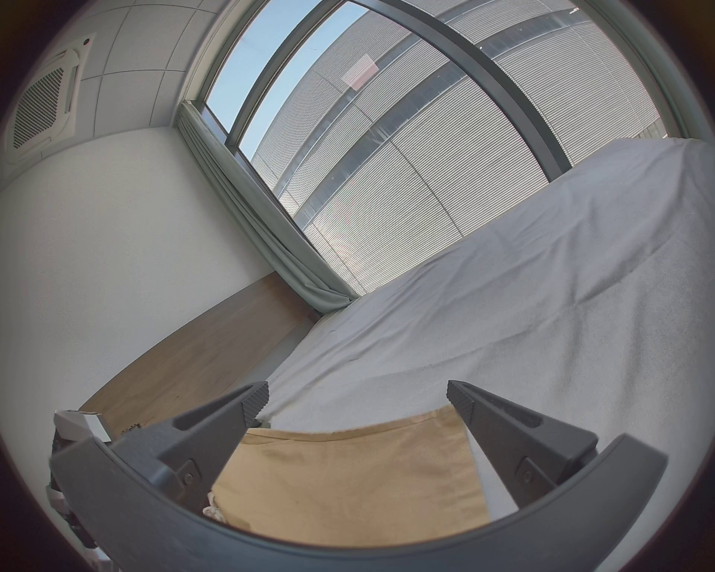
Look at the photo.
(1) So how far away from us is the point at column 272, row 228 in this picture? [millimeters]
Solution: Estimated at 1132 millimeters.
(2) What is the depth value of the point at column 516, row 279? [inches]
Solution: It's 11.7 inches away.
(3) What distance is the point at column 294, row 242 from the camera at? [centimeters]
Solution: Somewhere near 115.0 centimeters.
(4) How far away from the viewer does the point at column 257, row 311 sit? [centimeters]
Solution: About 108.7 centimeters from the camera.
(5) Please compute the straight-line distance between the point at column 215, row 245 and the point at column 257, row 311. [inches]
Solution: Roughly 21.3 inches in a straight line.
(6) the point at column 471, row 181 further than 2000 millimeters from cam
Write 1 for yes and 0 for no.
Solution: 0
